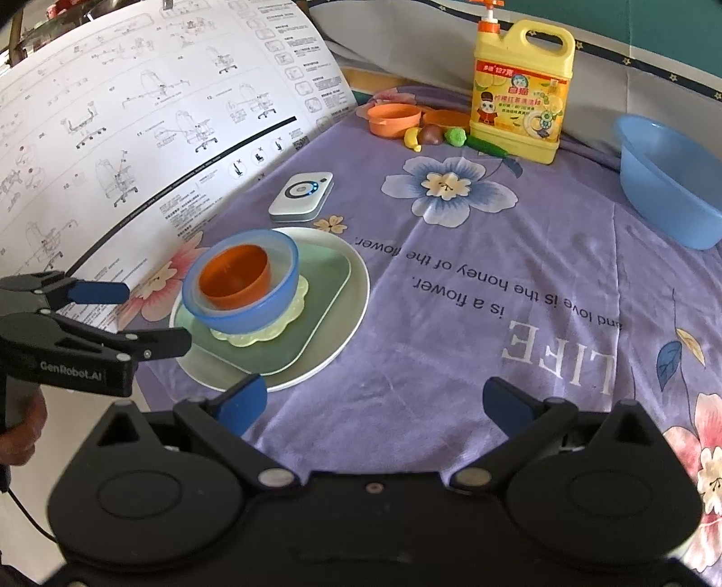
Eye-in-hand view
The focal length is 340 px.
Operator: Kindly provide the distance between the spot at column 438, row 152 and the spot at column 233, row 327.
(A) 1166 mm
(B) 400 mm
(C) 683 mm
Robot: (B) 400 mm
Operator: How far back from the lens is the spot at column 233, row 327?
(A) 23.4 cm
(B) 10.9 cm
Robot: (A) 23.4 cm
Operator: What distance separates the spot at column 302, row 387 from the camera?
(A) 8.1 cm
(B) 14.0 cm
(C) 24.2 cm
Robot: (C) 24.2 cm
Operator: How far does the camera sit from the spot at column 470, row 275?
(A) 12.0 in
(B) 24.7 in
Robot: (A) 12.0 in
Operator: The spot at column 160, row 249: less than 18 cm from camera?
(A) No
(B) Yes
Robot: (A) No
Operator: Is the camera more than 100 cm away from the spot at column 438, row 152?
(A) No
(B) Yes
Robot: (A) No
